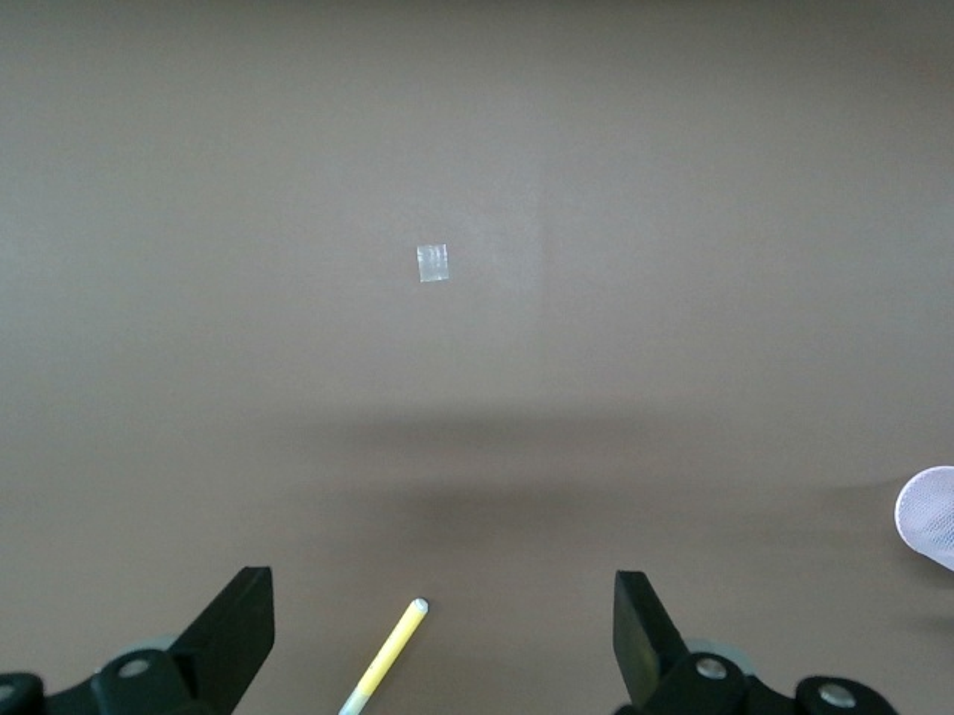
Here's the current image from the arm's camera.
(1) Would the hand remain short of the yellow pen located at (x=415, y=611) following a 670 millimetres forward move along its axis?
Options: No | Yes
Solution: No
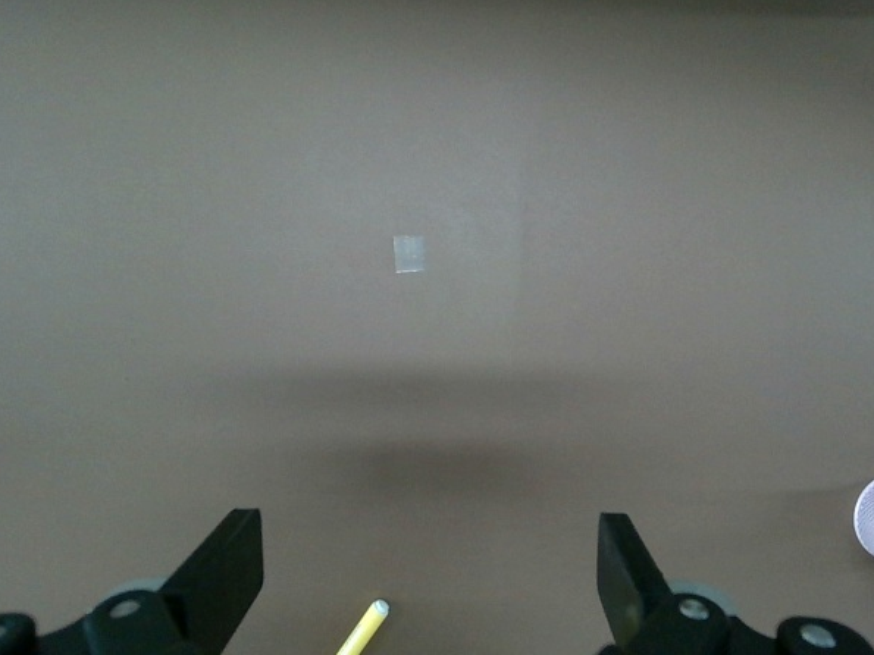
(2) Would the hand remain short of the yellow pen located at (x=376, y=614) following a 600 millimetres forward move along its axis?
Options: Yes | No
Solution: No
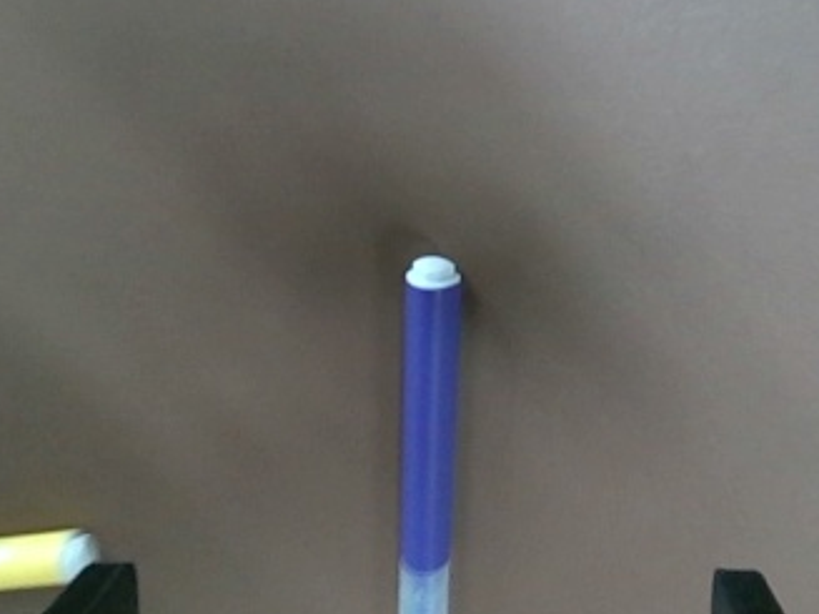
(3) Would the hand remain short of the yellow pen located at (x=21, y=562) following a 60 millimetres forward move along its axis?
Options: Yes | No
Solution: Yes
